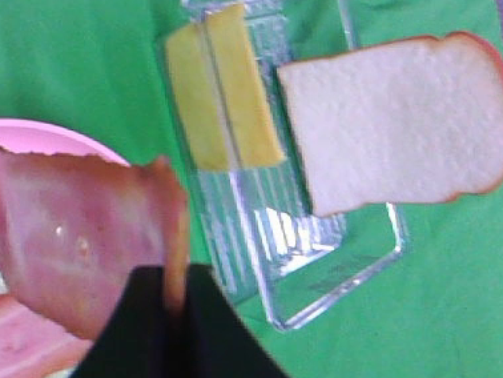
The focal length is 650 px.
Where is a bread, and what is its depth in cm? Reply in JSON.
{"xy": [401, 121], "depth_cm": 40.0}
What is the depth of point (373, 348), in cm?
48.1
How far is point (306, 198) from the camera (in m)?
0.453
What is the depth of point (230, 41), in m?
0.341
